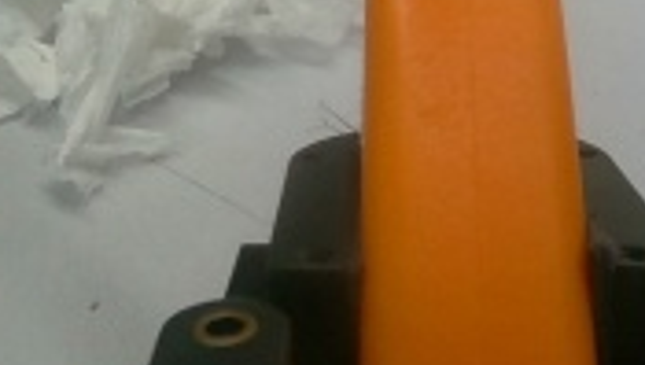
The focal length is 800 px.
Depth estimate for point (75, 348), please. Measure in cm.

21.5 cm

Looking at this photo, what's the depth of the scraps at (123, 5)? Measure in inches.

10.5 in

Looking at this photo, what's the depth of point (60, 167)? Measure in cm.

25.6 cm

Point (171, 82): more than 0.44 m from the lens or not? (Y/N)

N

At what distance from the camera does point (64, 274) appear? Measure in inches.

9.2 in

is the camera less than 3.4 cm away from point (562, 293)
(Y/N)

N

